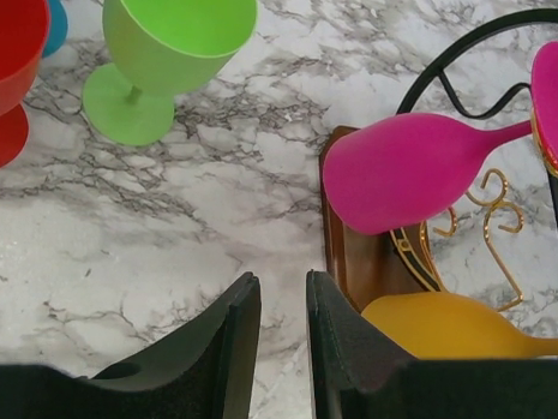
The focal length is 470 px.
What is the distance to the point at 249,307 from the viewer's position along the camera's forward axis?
12.1cm

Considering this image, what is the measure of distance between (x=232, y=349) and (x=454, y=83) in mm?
622

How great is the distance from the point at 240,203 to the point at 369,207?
14.7 cm

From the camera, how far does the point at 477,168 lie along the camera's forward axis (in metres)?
0.294

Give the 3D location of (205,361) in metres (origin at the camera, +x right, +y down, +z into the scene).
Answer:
(-0.012, 0.026, 0.079)

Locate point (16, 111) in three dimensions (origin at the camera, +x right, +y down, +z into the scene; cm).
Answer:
(-19.7, -7.4, 36.4)

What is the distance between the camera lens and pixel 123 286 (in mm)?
377

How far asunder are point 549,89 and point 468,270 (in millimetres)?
381

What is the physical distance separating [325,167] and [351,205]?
3.5 cm

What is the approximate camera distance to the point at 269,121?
0.474 meters

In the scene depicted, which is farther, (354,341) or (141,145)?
(141,145)

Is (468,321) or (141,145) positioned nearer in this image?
(468,321)

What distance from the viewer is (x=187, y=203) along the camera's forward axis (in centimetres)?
41.6

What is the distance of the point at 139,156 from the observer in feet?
1.329

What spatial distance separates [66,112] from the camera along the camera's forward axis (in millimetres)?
385

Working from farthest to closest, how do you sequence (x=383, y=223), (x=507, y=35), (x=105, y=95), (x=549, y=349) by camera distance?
(x=507, y=35) > (x=105, y=95) > (x=383, y=223) > (x=549, y=349)

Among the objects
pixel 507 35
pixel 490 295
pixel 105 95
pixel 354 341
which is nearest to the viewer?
pixel 354 341

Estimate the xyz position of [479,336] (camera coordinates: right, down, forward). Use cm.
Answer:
(11.6, 7.4, 26.3)

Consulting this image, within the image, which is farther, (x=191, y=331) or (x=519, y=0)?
(x=519, y=0)

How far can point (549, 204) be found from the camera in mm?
680

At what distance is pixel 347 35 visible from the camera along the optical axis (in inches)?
21.62

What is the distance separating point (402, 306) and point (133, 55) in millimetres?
227

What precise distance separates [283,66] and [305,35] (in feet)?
0.172
